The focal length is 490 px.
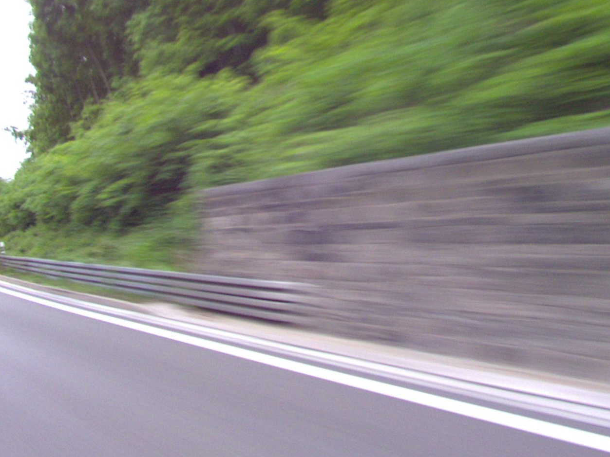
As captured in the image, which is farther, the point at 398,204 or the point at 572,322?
the point at 398,204

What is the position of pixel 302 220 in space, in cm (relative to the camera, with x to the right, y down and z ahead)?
(-4, -13, 803)

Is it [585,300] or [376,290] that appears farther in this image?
[376,290]

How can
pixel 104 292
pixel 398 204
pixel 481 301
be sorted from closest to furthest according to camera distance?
pixel 481 301, pixel 398 204, pixel 104 292

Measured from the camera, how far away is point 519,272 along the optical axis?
17.9ft

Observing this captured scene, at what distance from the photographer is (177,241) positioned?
605 inches

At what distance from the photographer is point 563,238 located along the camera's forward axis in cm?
515

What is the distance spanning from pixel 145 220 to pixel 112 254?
2.08 metres

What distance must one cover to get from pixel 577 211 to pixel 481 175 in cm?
115

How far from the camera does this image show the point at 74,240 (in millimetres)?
23588

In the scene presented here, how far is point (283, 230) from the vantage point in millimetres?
8327

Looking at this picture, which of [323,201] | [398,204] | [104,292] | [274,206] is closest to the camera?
[398,204]

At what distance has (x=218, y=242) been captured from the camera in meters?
9.95

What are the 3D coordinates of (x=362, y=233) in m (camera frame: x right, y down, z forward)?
(0.84, 0.07, 7.09)

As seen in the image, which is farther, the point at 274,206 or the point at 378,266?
the point at 274,206

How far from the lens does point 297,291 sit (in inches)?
315

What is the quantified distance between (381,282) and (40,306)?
9700 mm

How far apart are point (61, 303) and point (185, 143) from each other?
6546 millimetres

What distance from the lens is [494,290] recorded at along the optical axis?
18.4ft

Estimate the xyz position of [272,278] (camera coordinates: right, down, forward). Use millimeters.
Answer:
(-560, 853, 8462)

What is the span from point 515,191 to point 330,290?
3.08 m

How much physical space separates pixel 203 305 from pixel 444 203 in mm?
5700

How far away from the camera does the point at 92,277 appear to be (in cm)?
1598
